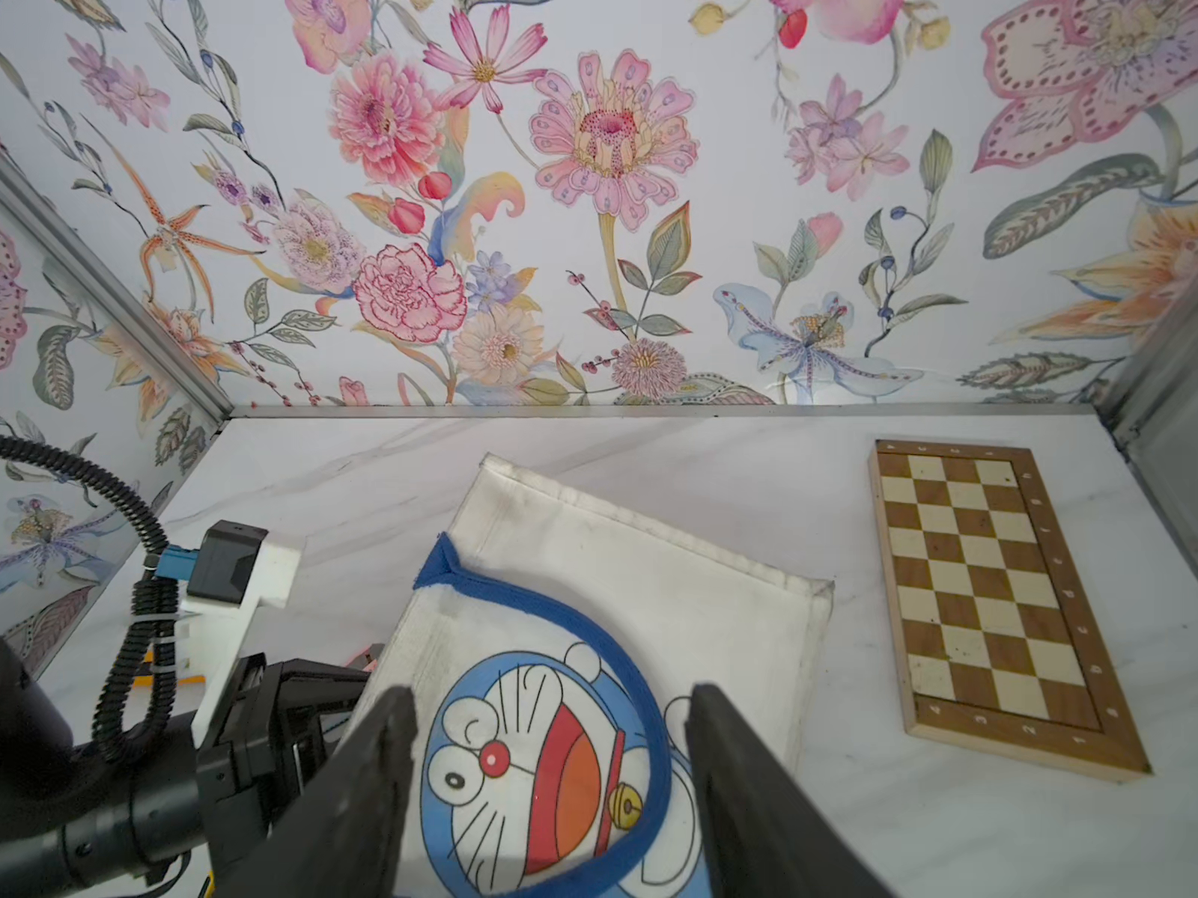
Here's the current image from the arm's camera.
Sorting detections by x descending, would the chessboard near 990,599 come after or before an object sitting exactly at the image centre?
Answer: Before.
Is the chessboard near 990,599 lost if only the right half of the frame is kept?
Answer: No.
